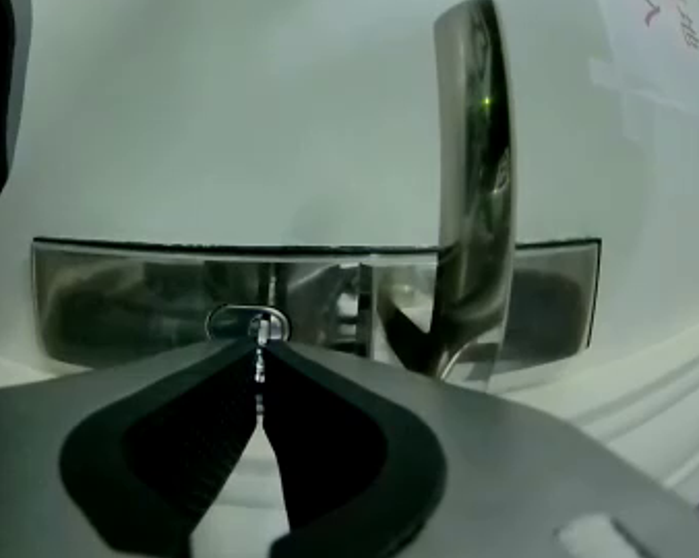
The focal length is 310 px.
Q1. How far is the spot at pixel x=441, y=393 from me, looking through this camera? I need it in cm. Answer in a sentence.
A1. From the lens, the spot at pixel x=441, y=393 is about 9.1 cm away.

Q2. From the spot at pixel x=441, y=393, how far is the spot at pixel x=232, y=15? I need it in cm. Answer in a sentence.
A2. As the crow flies, the spot at pixel x=441, y=393 to the spot at pixel x=232, y=15 is 18.5 cm.

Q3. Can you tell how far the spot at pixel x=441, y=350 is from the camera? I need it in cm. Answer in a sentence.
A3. The z-distance from the camera to the spot at pixel x=441, y=350 is 10.7 cm.

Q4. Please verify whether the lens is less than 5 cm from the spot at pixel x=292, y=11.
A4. no

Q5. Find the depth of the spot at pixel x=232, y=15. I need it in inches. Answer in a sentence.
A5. From the lens, the spot at pixel x=232, y=15 is about 4.5 in away.

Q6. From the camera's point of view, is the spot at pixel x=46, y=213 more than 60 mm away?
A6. yes

